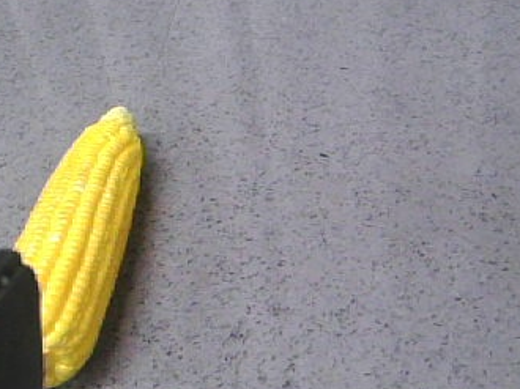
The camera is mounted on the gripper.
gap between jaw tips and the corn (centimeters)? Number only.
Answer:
25.9
